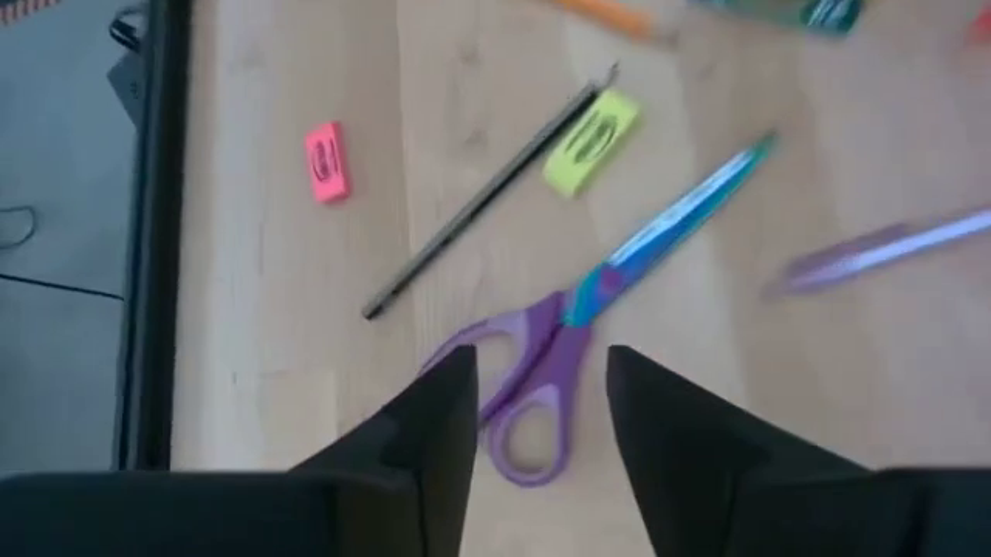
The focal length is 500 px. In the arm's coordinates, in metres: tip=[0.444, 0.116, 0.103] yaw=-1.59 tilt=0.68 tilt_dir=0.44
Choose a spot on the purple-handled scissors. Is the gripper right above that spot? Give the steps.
Purple-handled scissors: at (581, 334)
Spot straight below the gripper: (613, 389)
Offset right in the picture ~ -0.011 m
Offset up in the picture ~ 0.023 m
Picture right, in the arm's axes = (cos(yaw), sin(yaw)) = (cos(-1.59), sin(-1.59)) = (-0.019, -1.000)
Picture up, in the arm's axes = (-sin(yaw), cos(yaw)) = (1.000, -0.019)
Move = offset right * picture right + offset up * picture up = -0.011 * (-0.019, -1.000) + 0.023 * (1.000, -0.019) = (0.023, 0.011) m
Goal = tip + move = (0.444, 0.116) + (0.023, 0.011) = (0.467, 0.127) m
Length of the move = sqrt(0.023**2 + 0.011**2) = 0.025 m
Lined up (within 0.02 m)? 0.025 >= 0.02, so no
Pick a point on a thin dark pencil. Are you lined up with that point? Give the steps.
Thin dark pencil: at (482, 201)
Spot straight below the gripper: (613, 389)
Offset right in the picture ~ -0.056 m
Offset up in the picture ~ 0.090 m
Picture right, in the arm's axes = (cos(yaw), sin(yaw)) = (cos(-1.59), sin(-1.59)) = (-0.019, -1.000)
Picture up, in the arm's axes = (-sin(yaw), cos(yaw)) = (1.000, -0.019)
Move = offset right * picture right + offset up * picture up = -0.056 * (-0.019, -1.000) + 0.090 * (1.000, -0.019) = (0.091, 0.054) m
Goal = tip + move = (0.444, 0.116) + (0.091, 0.054) = (0.535, 0.170) m
Length of the move = sqrt(0.091**2 + 0.054**2) = 0.106 m
Lined up (within 0.02 m)? 0.106 >= 0.02, so no
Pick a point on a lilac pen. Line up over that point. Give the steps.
Lilac pen: at (883, 252)
Spot straight below the gripper: (613, 389)
Offset right in the picture ~ 0.102 m
Offset up in the picture ~ 0.046 m
Picture right, in the arm's axes = (cos(yaw), sin(yaw)) = (cos(-1.59), sin(-1.59)) = (-0.019, -1.000)
Picture up, in the arm's axes = (-sin(yaw), cos(yaw)) = (1.000, -0.019)
Move = offset right * picture right + offset up * picture up = 0.102 * (-0.019, -1.000) + 0.046 * (1.000, -0.019) = (0.044, -0.103) m
Goal = tip + move = (0.444, 0.116) + (0.044, -0.103) = (0.488, 0.013) m
Length of the move = sqrt(0.044**2 + (-0.103)**2) = 0.112 m
Already lined up (within 0.02 m)? 0.112 >= 0.02, so no
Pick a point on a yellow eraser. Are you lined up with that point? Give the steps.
Yellow eraser: at (590, 143)
Spot straight below the gripper: (613, 389)
Offset right in the picture ~ -0.002 m
Offset up in the picture ~ 0.109 m
Picture right, in the arm's axes = (cos(yaw), sin(yaw)) = (cos(-1.59), sin(-1.59)) = (-0.019, -1.000)
Picture up, in the arm's axes = (-sin(yaw), cos(yaw)) = (1.000, -0.019)
Move = offset right * picture right + offset up * picture up = -0.002 * (-0.019, -1.000) + 0.109 * (1.000, -0.019) = (0.109, 0.000) m
Goal = tip + move = (0.444, 0.116) + (0.109, 0.000) = (0.553, 0.116) m
Length of the move = sqrt(0.109**2 + 0.000**2) = 0.109 m
Lined up (within 0.02 m)? 0.109 >= 0.02, so no
